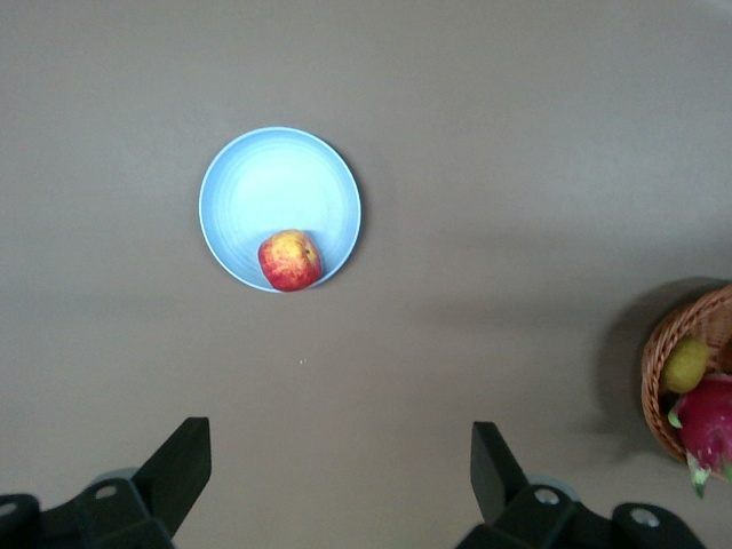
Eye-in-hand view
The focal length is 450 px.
Input: Which half of the picture would contain the part of the brown wicker basket at (x=705, y=319), right or left, after a flip that keeps the left and right edges where they are?
Output: Right.
Input: Which direction of camera yaw, left or right, would take the brown wicker basket at (x=705, y=319) farther from the middle of the image?
Output: Left.
